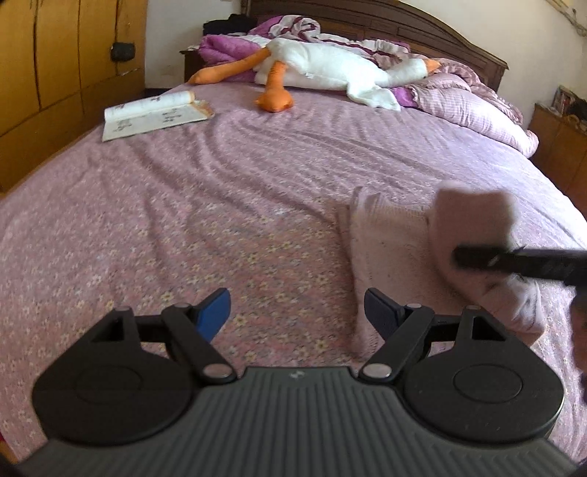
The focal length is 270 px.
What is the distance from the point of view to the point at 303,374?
6.0cm

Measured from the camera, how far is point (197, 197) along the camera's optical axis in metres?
0.339

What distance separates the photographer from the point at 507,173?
0.683 metres

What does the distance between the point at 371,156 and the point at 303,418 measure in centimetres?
52.0

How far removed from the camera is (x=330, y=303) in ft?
0.783

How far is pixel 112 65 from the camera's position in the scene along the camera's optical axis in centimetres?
147.1

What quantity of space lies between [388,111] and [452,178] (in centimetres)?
50.7

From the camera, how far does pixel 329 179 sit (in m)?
0.417

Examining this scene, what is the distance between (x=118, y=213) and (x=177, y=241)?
0.337 ft

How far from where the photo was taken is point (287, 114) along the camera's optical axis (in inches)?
26.99

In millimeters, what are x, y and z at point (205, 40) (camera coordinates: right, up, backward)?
(-395, 802, -933)

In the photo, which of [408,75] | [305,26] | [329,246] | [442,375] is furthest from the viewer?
[305,26]

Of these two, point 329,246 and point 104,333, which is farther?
point 329,246

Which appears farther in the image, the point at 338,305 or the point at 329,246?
the point at 329,246

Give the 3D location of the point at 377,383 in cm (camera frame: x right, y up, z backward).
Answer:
(2.0, -3.8, -5.7)

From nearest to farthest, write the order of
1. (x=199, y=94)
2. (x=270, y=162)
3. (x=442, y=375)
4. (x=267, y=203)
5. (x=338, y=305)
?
(x=442, y=375)
(x=338, y=305)
(x=267, y=203)
(x=270, y=162)
(x=199, y=94)

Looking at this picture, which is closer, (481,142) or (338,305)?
(338,305)

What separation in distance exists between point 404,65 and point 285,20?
3.111ft

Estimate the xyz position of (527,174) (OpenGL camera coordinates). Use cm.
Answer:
(89.7, 20.3, -77.1)

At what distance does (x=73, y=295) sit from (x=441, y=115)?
1304mm

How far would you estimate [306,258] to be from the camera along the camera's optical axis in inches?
10.95

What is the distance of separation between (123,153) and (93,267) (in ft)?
0.935

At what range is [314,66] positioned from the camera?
87.5cm
